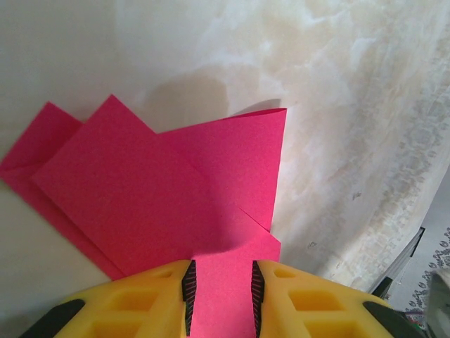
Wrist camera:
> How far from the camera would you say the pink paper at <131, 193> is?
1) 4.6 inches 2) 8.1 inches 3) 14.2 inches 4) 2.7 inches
4
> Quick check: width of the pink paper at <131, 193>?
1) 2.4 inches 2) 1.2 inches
2
